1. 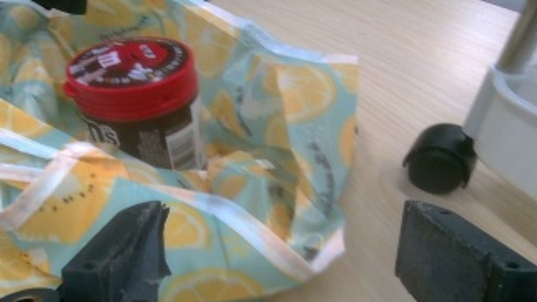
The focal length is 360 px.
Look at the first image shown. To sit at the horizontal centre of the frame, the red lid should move right.
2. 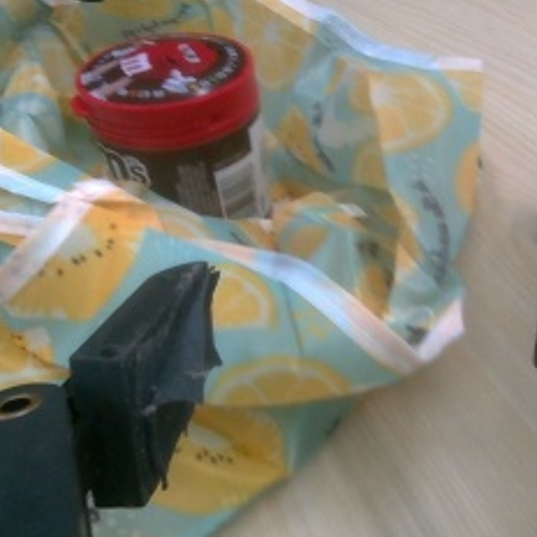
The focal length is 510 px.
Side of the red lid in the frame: left.
